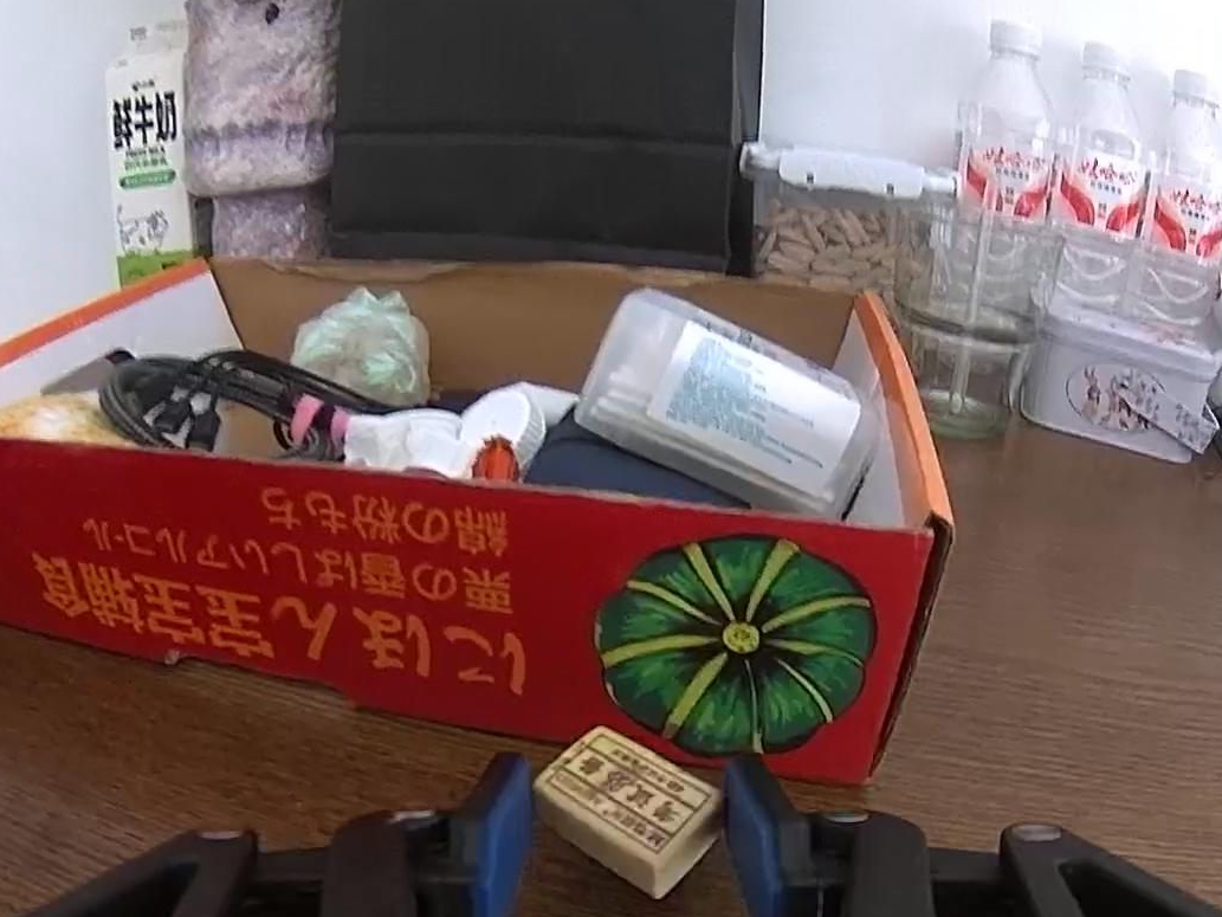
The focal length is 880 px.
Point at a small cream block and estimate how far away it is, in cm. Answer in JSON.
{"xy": [629, 808], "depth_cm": 14.4}
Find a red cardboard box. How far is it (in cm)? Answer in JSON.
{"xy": [524, 611], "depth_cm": 19.2}
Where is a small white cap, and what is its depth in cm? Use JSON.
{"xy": [1004, 34], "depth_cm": 42.5}
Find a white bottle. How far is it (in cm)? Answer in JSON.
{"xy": [1004, 146], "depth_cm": 44.6}
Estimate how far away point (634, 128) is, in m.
0.45
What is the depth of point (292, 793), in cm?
19.3
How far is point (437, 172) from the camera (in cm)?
48.7
